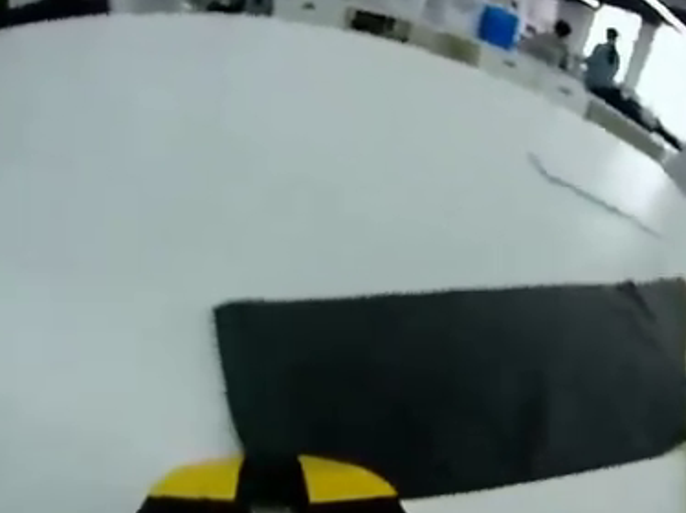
Operator: Let me know the depth of the pale strip at 597,196. Use cm. Roughly is fine. Reply in plain English.
Robot: The image puts the pale strip at 597,196 at a depth of 41 cm.
Operator: Ranking the spot at pixel 33,240 and the spot at pixel 110,438 by distance from the camera, which comes out farther? Reply in plain English.
Robot: When the spot at pixel 33,240 and the spot at pixel 110,438 are compared by camera distance, the farther is the spot at pixel 33,240.
Operator: Measure how far the pale strip at 597,196 and the spot at pixel 281,204 are from each other. Use cm. Roughly is fine. Reply in plain English.
Robot: The distance separating the pale strip at 597,196 and the spot at pixel 281,204 is roughly 39 cm.
Operator: Camera-to-spot at pixel 281,204 range? Use cm. Roughly is fine. Reply in plain English.
Robot: Along the camera's viewing axis, the spot at pixel 281,204 is 25 cm out.
Operator: please estimate depth for the spot at pixel 57,250
Use cm. Roughly is fine. Reply in plain English.
Robot: The spot at pixel 57,250 lies at roughly 18 cm from the camera.
Operator: which one is more distant the spot at pixel 296,13 or the spot at pixel 202,187
Reply in plain English.
Robot: Of the two, the spot at pixel 296,13 and the spot at pixel 202,187, the farther is the spot at pixel 296,13.
